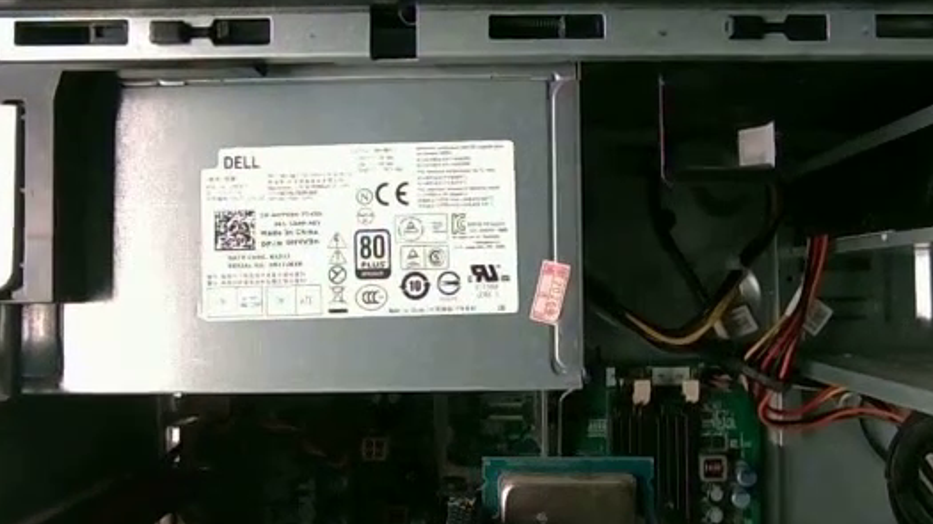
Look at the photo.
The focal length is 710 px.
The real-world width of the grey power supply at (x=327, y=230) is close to 7.8 cm.
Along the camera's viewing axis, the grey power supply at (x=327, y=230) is 17.2 cm out.
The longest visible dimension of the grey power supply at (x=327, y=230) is 11.4 cm.
